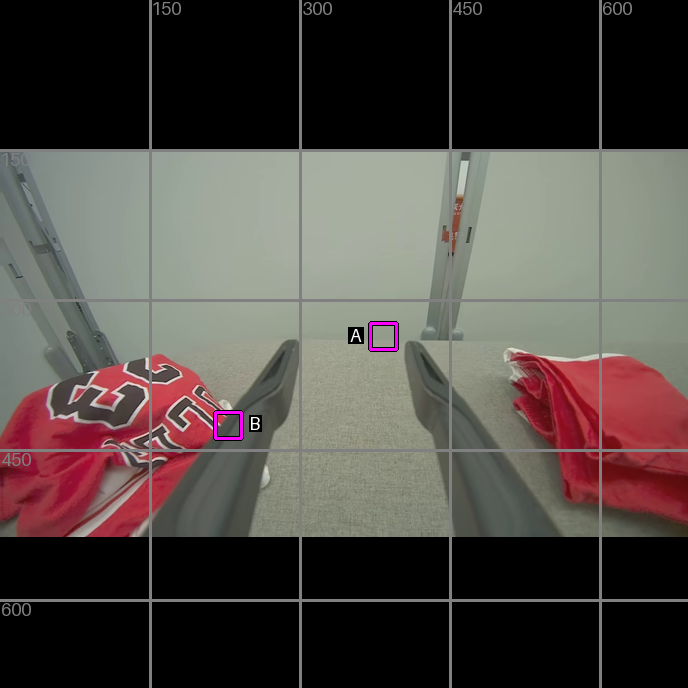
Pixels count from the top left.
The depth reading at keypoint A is 28.9 in.
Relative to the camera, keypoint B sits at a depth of 2.6 in.
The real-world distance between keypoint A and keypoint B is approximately 26.9 in.
